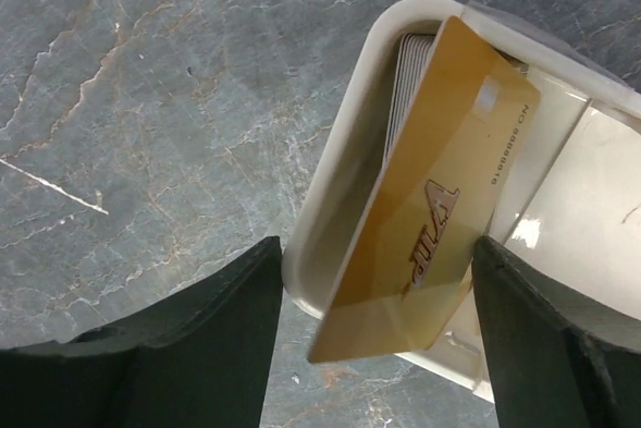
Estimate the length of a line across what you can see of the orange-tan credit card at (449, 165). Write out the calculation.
True span ≈ 8.5 cm
Edges: (372, 355), (496, 51)
Span in pixels = √((496 − 372)² + (355 − 51)²) = 328 px
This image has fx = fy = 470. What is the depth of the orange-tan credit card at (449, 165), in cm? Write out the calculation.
Depth = focal length × true span ÷ span in pixels = 470 × 8.5 ÷ 328 = 12.2 cm
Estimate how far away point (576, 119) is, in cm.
16.5
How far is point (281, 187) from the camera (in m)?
0.202
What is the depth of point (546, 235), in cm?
18.3
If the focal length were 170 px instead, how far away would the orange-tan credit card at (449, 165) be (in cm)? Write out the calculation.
Depth = focal length × true span ÷ span in pixels = 170 × 8.5 ÷ 328 = 4.4 cm
